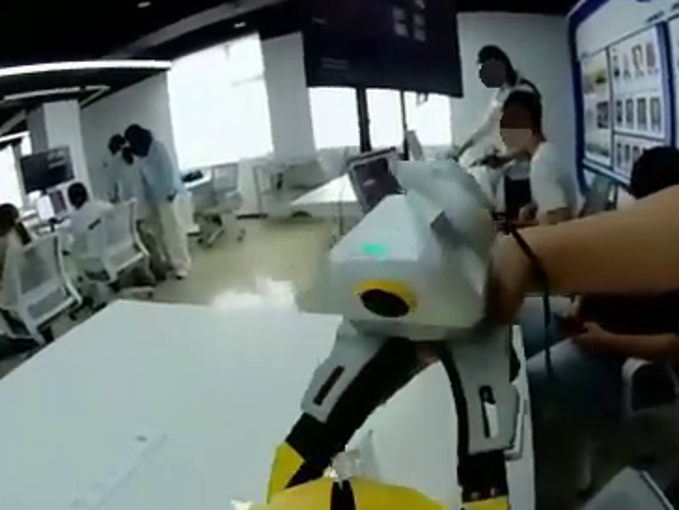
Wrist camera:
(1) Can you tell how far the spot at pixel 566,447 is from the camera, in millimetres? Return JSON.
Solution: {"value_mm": 1122}
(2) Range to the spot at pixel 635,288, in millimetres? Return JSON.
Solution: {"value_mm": 231}
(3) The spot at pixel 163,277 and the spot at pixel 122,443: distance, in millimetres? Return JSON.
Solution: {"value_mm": 3463}
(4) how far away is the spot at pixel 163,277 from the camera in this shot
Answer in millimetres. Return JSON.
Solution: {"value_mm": 3699}
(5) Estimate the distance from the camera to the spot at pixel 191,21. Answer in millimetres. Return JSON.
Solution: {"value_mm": 3961}
